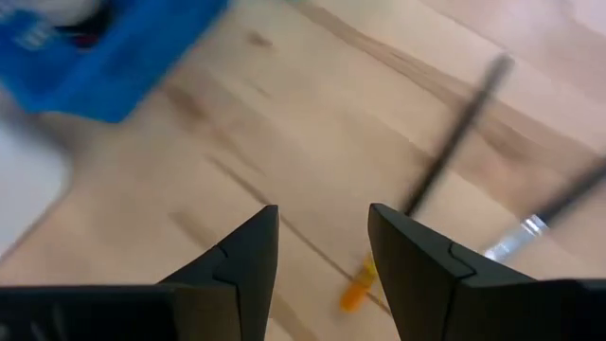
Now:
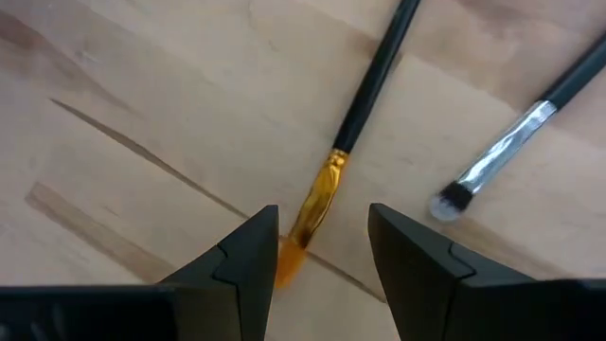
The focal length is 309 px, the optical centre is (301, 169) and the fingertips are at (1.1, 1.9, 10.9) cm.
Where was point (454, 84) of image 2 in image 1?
[480, 196]
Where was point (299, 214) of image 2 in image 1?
[365, 264]
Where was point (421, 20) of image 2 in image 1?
[463, 150]
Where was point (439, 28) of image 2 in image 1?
[475, 158]
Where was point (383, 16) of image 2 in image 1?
[438, 142]
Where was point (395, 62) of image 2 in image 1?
[441, 174]
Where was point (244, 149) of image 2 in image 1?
[334, 212]
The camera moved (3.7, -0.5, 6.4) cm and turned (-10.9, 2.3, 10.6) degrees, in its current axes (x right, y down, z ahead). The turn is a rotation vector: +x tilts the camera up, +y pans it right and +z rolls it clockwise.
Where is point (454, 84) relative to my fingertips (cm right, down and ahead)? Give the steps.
In image 1: (480, 196)
Lens distortion: small
Corrected for the turn = (480, 196) rotated by (10.9, -2.3, -10.6) degrees = (462, 105)
Shift in y = 105 - 84 = 21 px
Pixels from centre = 105 - 169 = -64 px
Depth = (focal length · move down - pixels from centre · move ahead) / shift = (309 · (-0.5) - (-64) · 6.4) / 21 = (-154.5 - (-409.6)) / 21 = 255.1 / 21 = 12.1 cm
Right of the camera = (x - centre x) · depth / focal length = (454 - 301) · 12.1 / 309 = 6.0 cm
Down from the camera = (y - centre y) · depth / focal length = (84 - 169) · 12.1 / 309 = -3.3 cm
From the fingertips = (right, down, depth) - fingertips = (6.0, -3.3, 12.1) - (1.1, 1.9, 10.9) = (4.9, -5.2, 1.2) cm
If I closed now, would that point be between the fingertips? no
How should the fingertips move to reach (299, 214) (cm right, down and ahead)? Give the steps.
In image 1: (365, 264)
Lens distortion: small
Corrected for the turn = (365, 264) rotated by (10.9, -2.3, -10.6) degrees = (361, 191)
Shift in x = 361 - 299 = 62 px
Pixels from centre = 361 - 301 = 60 px
Depth = (focal length · move right - pixels from centre · move ahead) / shift = (309 · 3.7 - 60 · 6.4) / 62 = (1143.3 - 384) / 62 = 759.3 / 62 = 12.2 cm
Right of the camera = (x - centre x) · depth / focal length = (299 - 301) · 12.2 / 309 = -0.1 cm
Down from the camera = (y - centre y) · depth / focal length = (214 - 169) · 12.2 / 309 = 1.8 cm
From the fingertips = (right, down, depth) - fingertips = (-0.1, 1.8, 12.2) - (1.1, 1.9, 10.9) = (-1.2, -0.1, 1.3) cm
If I closed now, would that point be between the fingertips? maybe
